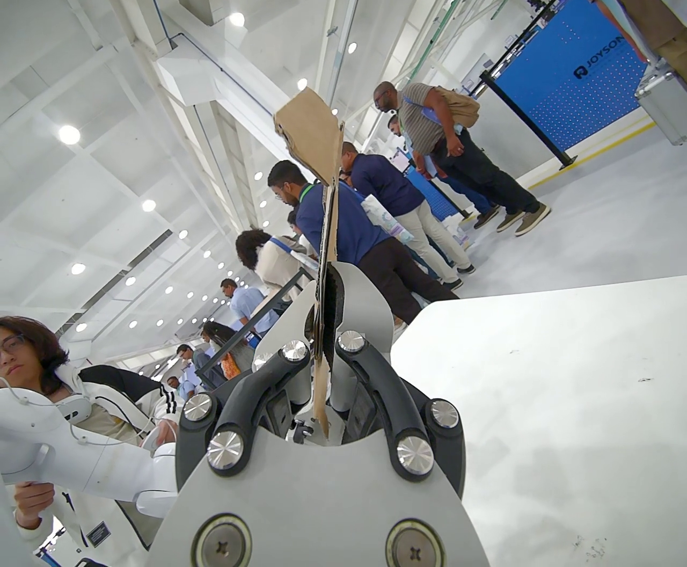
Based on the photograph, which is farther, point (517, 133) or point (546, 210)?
point (517, 133)

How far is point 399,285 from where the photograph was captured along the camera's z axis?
4.961ft

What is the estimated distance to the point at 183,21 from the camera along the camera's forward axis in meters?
2.050

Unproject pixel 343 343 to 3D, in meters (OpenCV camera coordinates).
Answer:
(0.004, 0.023, 0.085)

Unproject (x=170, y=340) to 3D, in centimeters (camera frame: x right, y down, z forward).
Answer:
(-359.8, 148.1, 568.5)

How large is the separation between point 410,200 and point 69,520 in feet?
7.426

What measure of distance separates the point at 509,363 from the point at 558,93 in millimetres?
2969

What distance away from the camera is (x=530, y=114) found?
7.658 feet

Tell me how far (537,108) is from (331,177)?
10.786 feet

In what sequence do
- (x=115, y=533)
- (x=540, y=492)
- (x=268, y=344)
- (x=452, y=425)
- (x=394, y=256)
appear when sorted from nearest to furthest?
(x=452, y=425) < (x=268, y=344) < (x=540, y=492) < (x=115, y=533) < (x=394, y=256)

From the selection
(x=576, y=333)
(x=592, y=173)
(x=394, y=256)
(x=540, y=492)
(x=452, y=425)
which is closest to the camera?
(x=452, y=425)

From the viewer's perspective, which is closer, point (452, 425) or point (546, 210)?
point (452, 425)

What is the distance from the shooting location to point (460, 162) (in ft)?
7.008

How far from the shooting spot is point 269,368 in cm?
7.9

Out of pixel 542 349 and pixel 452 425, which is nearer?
pixel 452 425

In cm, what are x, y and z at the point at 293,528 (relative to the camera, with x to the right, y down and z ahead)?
(-0.7, 4.8, 4.6)

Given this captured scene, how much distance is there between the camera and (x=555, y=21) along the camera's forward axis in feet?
5.605

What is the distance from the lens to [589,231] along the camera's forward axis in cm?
148.3

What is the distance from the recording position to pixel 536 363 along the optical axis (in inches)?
13.55

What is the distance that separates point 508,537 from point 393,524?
0.312 metres

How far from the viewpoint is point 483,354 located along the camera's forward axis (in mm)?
445

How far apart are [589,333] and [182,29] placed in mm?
3240

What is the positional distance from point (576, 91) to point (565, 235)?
1.410m
